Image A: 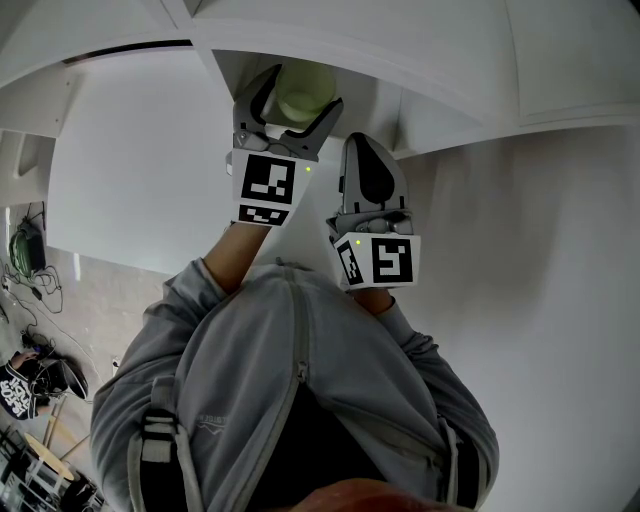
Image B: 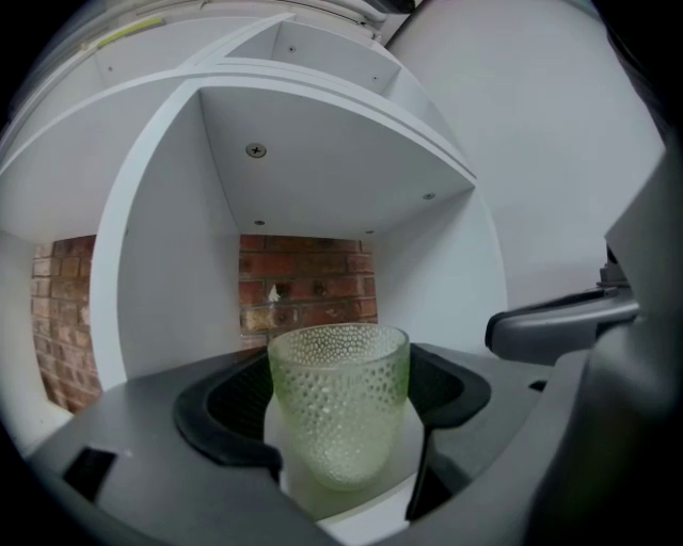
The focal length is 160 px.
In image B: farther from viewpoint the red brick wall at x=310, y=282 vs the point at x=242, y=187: The red brick wall at x=310, y=282
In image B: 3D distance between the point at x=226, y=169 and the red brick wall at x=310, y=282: 28 centimeters
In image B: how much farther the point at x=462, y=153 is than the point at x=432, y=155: 4 centimeters
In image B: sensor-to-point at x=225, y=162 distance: 10 centimeters
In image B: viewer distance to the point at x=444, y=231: 19 centimeters
